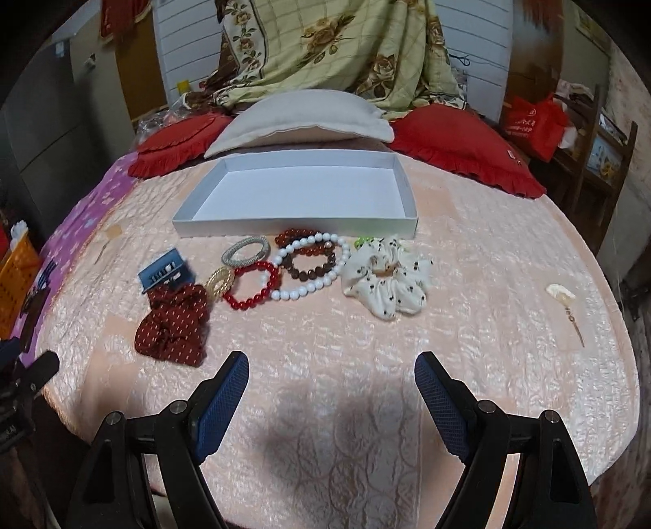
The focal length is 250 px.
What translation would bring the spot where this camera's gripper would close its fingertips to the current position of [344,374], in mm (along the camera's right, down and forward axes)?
(13, 36, 75)

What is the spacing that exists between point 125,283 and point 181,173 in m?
0.329

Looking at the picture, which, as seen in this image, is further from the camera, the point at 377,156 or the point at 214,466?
the point at 377,156

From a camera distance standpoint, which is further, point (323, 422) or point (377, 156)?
point (377, 156)

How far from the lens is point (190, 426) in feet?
0.206

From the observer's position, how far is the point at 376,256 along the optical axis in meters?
0.230

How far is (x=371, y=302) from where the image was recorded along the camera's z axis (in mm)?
230

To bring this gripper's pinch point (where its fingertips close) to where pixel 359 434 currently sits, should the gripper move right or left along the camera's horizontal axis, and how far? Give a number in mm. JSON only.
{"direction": "right", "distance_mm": 24}

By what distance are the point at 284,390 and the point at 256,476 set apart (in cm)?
7.9

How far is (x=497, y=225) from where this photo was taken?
1.065 feet

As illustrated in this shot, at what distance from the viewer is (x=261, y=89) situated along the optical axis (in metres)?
0.718

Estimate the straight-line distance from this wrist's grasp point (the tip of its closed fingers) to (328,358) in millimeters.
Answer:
88

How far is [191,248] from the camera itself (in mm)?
310

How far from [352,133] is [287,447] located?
1.657 feet

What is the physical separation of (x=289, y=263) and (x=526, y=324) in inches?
11.19

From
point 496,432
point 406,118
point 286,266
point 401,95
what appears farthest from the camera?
point 401,95

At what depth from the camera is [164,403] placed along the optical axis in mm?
183

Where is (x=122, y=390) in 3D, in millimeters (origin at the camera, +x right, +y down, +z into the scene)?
(-220, 109, 185)

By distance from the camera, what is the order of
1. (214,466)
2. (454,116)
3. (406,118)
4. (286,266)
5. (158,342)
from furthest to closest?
(406,118) → (454,116) → (286,266) → (158,342) → (214,466)

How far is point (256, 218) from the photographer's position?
0.291 meters

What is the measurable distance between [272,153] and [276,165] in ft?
0.085

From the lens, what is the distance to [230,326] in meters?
0.235

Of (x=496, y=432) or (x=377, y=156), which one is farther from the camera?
(x=377, y=156)

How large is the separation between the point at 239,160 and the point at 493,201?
0.491 metres

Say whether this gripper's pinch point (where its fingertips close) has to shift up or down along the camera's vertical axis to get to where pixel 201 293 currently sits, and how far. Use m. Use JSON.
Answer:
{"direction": "up", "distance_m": 0.032}

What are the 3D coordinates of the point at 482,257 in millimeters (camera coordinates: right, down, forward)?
(202, -41, 281)

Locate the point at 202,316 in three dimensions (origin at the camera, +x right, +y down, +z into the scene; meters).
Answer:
(-0.128, 0.028, 0.233)
